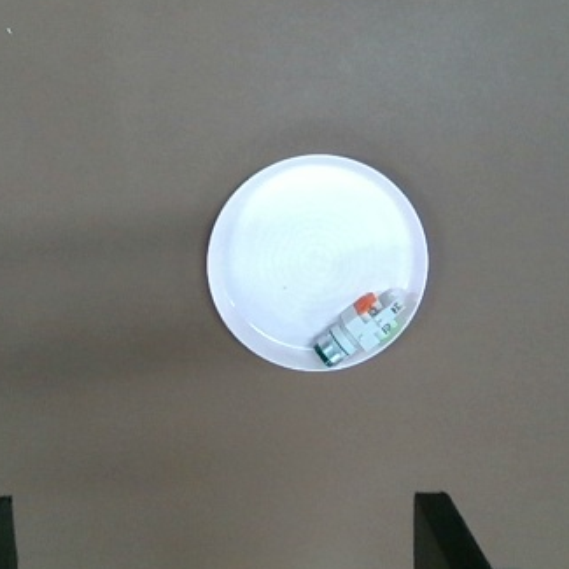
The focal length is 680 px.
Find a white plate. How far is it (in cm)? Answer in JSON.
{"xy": [316, 231], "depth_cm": 57.4}
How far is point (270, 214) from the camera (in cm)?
57.2
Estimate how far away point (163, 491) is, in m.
0.62
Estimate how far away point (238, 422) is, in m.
0.61
